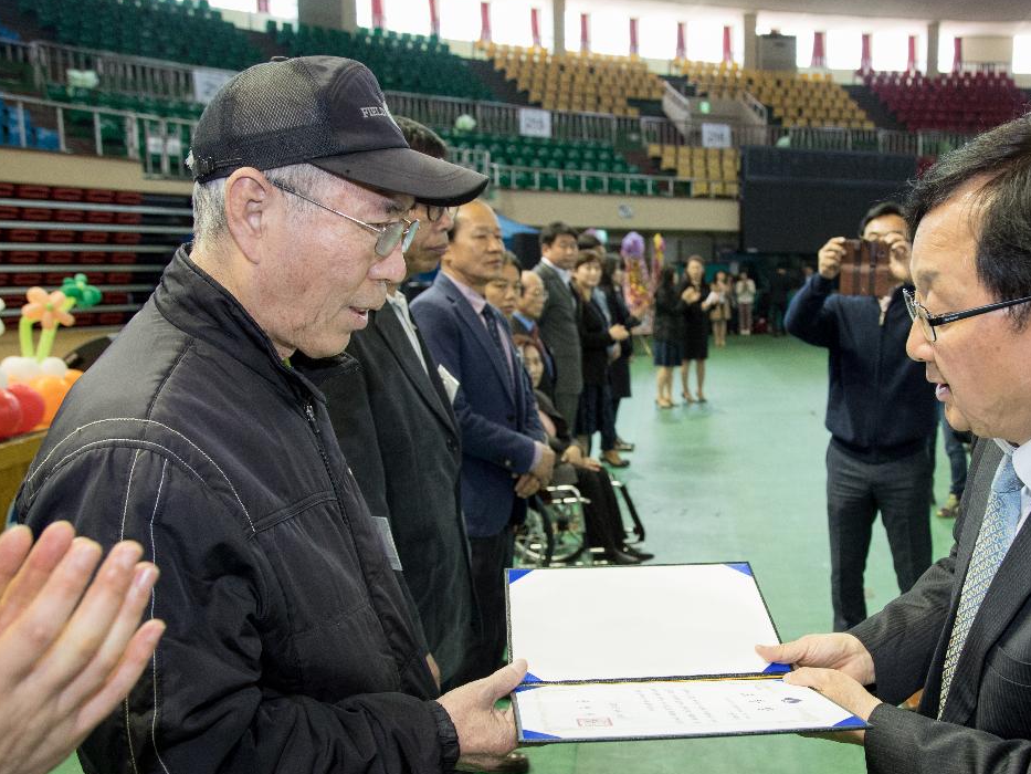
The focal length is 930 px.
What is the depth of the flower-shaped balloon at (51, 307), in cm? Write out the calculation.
Edges: (21, 308), (71, 307)
Physical size ~ 23.2 cm
Size in pixels = sqrt((71 - 21)**2 + (308 - 307)**2) = 50 px
Distance from the camera = focal length * physical size / size in pixels = 930 * 23.2 / 50 = 431.5 cm
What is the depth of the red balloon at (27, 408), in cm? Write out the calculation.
Edges: (20, 383), (32, 432)
Physical size ~ 21.0 cm
Size in pixels = sqrt((32 - 20)**2 + (432 - 383)**2) = 50 px
Distance from the camera = focal length * physical size / size in pixels = 930 * 21.0 / 50 = 390.6 cm
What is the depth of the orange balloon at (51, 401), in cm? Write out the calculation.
Edges: (48, 376), (48, 425)
Physical size ~ 22.1 cm
Size in pixels = 425 - 376 = 49 px
Distance from the camera = focal length * physical size / size in pixels = 930 * 22.1 / 49 = 419.4 cm
